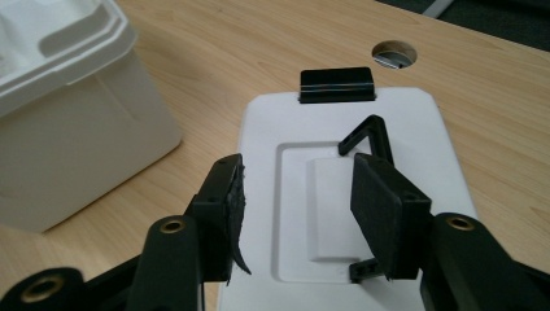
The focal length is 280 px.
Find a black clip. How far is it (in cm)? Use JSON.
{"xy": [336, 83], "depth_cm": 25.4}
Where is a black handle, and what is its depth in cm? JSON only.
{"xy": [375, 131], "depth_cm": 19.0}
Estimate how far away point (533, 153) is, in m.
0.238
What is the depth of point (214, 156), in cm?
27.6
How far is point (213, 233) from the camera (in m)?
0.074
